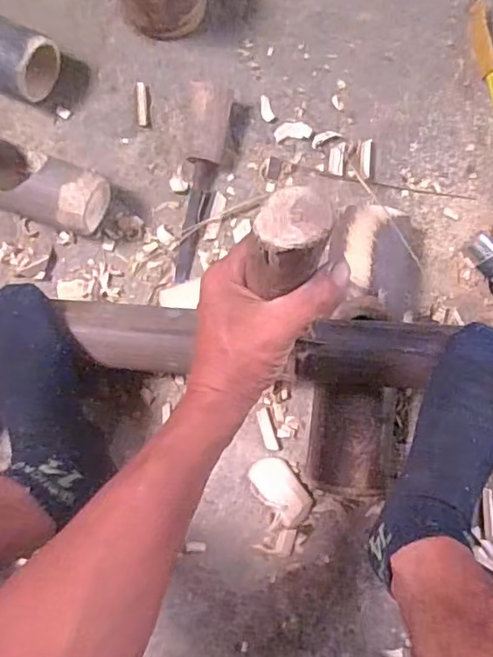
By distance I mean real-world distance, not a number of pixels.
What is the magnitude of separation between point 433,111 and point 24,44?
42.9cm

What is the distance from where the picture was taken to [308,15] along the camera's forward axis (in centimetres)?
61.5

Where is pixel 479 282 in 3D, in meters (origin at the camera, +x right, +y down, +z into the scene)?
(0.250, -0.050, 0.582)

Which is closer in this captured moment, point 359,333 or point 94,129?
point 359,333

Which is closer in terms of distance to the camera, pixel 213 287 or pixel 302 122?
pixel 213 287

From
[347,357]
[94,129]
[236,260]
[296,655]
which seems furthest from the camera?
[94,129]

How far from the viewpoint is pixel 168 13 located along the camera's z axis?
56.0 cm

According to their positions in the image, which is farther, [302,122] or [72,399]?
[302,122]

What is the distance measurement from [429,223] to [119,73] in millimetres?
378

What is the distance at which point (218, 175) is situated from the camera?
23.76 inches

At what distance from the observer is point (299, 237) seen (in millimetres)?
311

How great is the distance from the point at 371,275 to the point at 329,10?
31.9cm

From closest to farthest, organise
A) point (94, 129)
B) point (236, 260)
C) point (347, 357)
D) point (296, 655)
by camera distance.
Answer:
point (236, 260), point (347, 357), point (296, 655), point (94, 129)

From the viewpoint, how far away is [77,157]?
2.033 feet

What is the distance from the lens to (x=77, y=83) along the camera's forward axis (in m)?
0.615

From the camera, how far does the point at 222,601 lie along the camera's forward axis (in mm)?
569

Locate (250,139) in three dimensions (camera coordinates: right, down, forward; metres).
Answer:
(0.005, -0.208, 0.609)

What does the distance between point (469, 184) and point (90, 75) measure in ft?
1.418

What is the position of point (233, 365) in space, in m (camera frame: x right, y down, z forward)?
(-0.008, 0.024, 0.368)

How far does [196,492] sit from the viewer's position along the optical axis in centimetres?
35.9

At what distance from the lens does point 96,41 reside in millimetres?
628

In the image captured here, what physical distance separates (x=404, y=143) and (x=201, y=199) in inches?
9.10

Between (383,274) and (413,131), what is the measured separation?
18.5 centimetres
